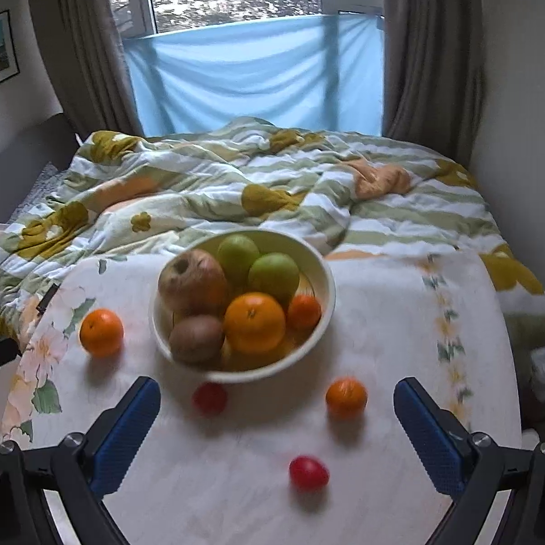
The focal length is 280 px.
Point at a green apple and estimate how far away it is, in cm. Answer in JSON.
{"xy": [274, 274], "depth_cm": 27.8}
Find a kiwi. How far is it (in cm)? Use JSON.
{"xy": [198, 337], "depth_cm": 23.1}
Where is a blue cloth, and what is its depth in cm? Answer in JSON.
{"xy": [309, 72], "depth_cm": 101.7}
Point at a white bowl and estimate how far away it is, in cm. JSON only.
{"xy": [269, 240], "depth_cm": 34.6}
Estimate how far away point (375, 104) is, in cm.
110.4
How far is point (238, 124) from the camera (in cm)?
106.8
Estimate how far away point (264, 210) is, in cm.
69.3
